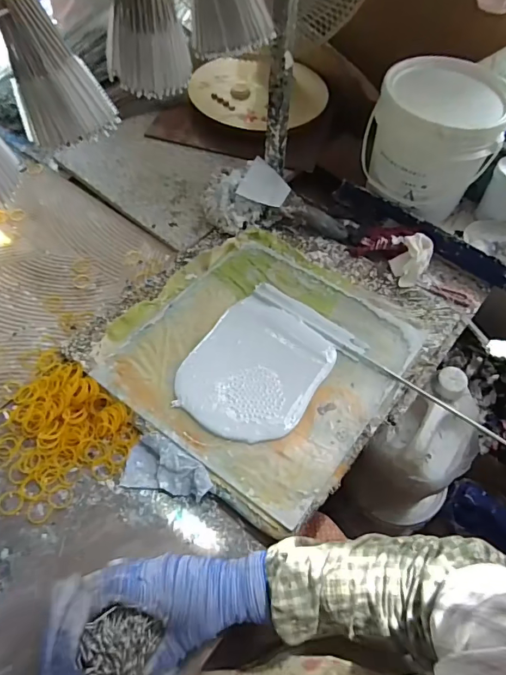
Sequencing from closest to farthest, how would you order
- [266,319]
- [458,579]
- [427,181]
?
[458,579], [266,319], [427,181]

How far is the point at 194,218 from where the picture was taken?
0.825m

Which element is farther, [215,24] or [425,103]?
[425,103]

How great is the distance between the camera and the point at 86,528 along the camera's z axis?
1.680 feet

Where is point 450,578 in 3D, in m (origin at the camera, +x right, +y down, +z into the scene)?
(0.164, 0.200, 0.341)

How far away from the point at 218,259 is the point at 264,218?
5.32 inches

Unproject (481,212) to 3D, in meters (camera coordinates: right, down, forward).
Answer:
(0.425, -0.227, 0.821)

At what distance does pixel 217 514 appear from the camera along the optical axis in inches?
20.44

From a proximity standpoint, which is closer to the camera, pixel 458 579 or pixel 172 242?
pixel 458 579

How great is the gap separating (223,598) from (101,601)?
112mm

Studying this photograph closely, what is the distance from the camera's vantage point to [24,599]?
46.7cm

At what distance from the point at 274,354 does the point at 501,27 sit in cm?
74.3

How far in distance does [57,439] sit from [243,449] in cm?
24.6

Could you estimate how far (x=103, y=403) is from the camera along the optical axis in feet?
1.952

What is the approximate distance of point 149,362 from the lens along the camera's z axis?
62.7 centimetres

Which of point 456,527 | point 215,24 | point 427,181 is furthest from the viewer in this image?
point 456,527

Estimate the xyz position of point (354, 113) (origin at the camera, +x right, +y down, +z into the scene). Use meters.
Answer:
(0.228, -0.493, 1.013)

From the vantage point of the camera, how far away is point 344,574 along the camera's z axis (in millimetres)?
388

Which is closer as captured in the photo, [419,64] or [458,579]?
[458,579]

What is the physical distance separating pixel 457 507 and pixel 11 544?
2.871 ft

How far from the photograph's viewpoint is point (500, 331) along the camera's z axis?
1.197 metres

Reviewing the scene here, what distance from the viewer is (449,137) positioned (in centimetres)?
67.5
